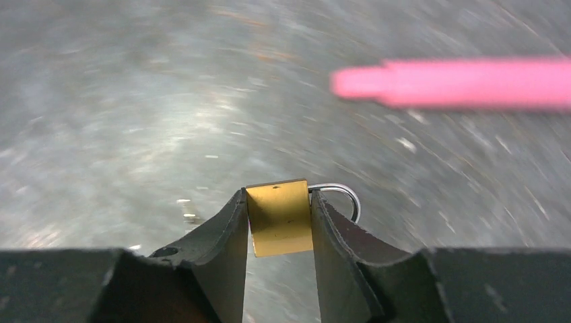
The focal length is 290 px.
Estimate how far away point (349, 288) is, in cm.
6.1
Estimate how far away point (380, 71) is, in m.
0.20
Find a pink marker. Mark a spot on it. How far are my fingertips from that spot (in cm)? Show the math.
Where the fingertips would meet: at (281, 196), depth ~ 14.9 cm
Pink marker: at (518, 83), depth ~ 19.6 cm
Ahead = object depth - fingertip depth = 19.6 - 14.9 = 4.7 cm
Right of the fingertips ~ 16.0 cm
Down from the fingertips ~ -7.1 cm
Total distance = sqrt(ahead**2 + right**2 + down**2) = sqrt(4.7**2 + 16.0**2 + (-7.1)**2) = 18.1 cm
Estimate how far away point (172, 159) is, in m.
0.23
